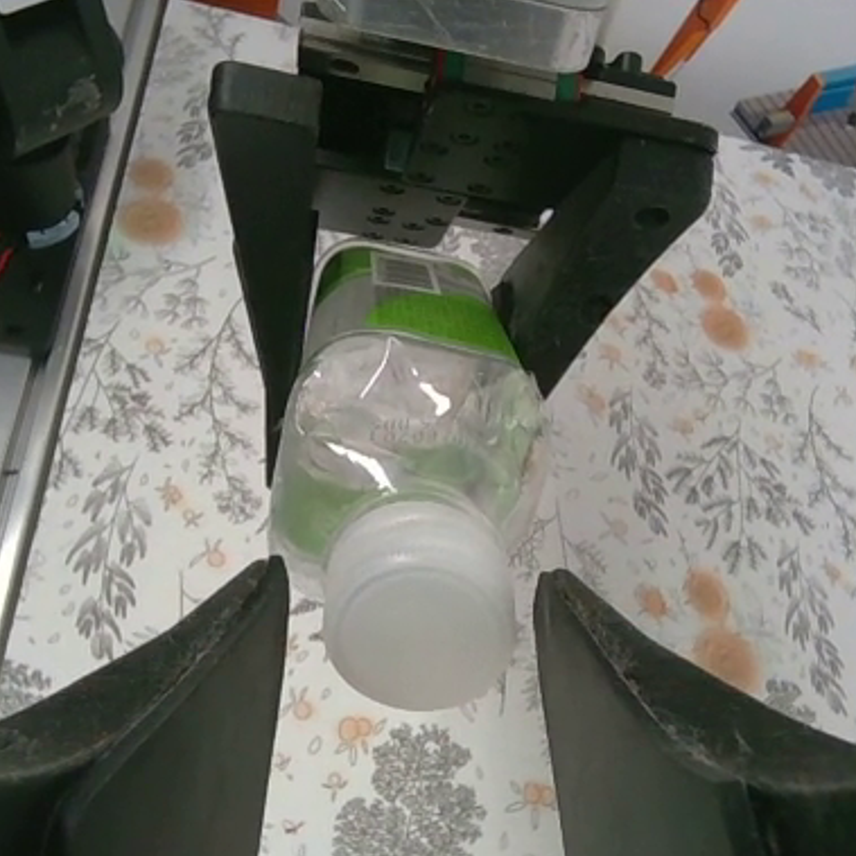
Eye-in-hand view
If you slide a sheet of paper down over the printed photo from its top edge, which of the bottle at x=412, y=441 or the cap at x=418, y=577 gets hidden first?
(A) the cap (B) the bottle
B
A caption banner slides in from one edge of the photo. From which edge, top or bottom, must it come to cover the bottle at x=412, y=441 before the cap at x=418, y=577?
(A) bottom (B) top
B
